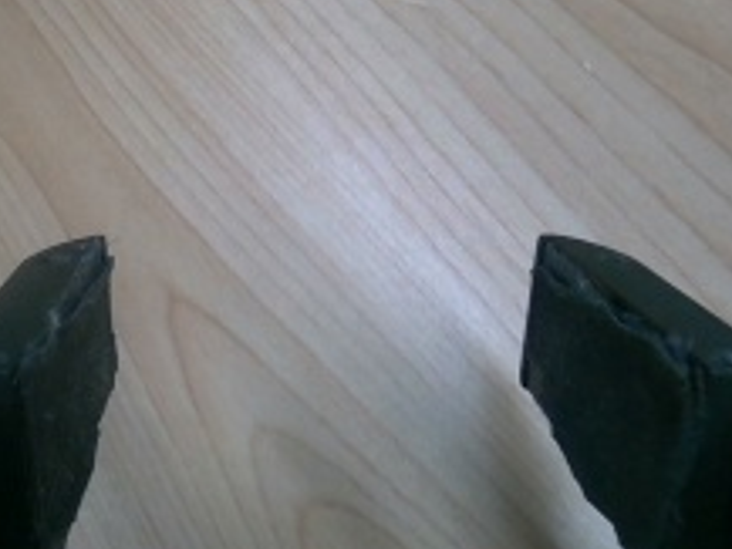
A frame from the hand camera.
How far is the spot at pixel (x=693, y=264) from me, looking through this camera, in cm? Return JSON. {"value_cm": 13.7}
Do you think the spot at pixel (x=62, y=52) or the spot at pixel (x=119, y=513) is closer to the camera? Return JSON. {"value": "spot at pixel (x=119, y=513)"}
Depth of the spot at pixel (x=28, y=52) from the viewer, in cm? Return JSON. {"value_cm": 16.4}
